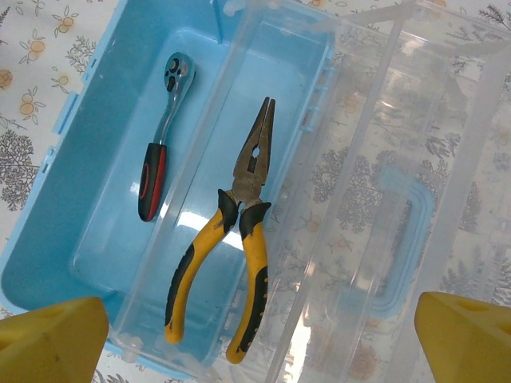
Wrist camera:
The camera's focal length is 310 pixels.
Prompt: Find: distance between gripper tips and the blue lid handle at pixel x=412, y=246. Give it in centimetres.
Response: 22.7 centimetres.

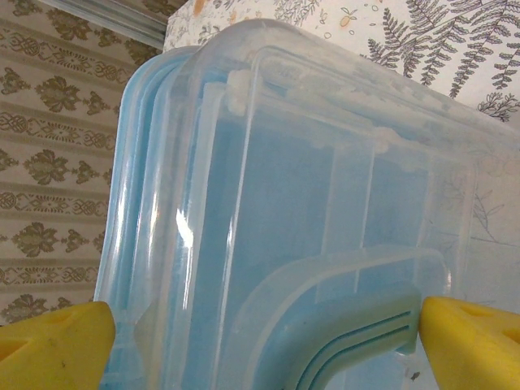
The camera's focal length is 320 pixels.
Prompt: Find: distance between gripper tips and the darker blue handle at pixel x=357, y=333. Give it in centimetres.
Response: 2.7 centimetres.

